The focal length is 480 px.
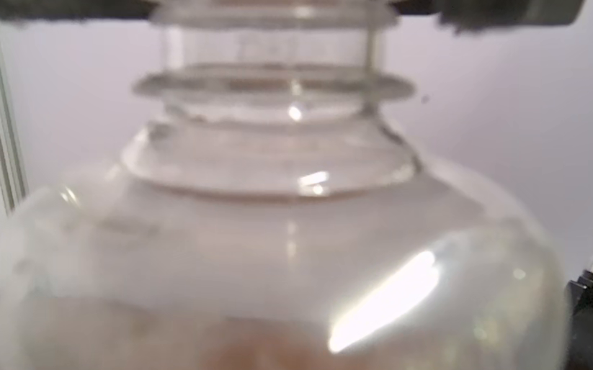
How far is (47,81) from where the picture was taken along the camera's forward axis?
0.661 m

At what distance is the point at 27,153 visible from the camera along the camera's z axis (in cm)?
69.8

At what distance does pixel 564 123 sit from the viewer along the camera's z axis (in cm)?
58.0

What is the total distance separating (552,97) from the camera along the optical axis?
574 millimetres

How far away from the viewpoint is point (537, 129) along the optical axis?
1.925 feet

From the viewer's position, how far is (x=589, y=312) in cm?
34.0

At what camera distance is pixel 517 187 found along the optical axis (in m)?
0.608

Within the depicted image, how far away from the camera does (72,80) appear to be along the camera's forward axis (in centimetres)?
65.5
